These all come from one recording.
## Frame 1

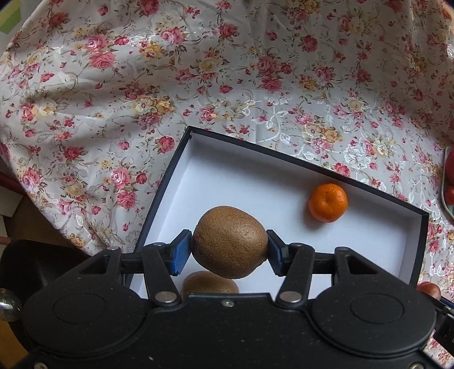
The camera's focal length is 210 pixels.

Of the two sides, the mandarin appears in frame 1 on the right.
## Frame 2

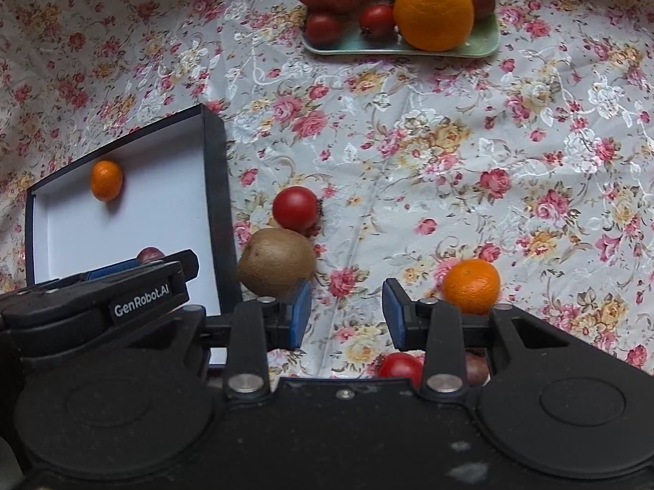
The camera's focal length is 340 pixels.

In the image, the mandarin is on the right.
